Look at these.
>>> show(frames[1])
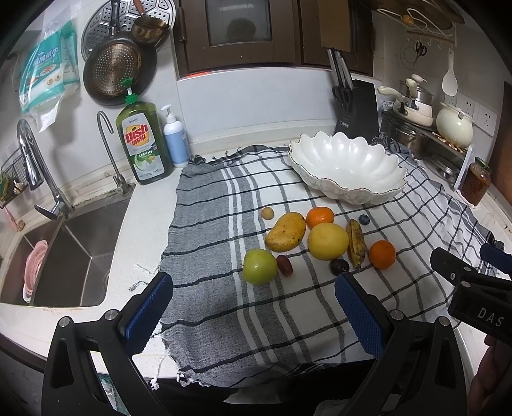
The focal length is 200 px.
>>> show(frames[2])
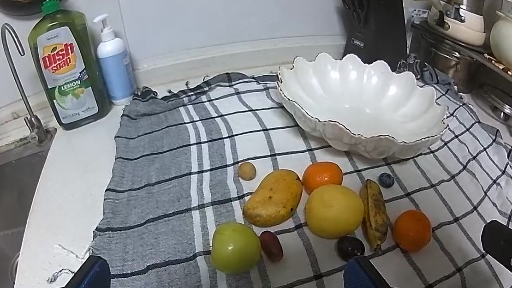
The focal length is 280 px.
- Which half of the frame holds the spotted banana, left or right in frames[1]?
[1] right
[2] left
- [1]
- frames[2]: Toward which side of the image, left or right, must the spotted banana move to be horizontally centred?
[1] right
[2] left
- [2]
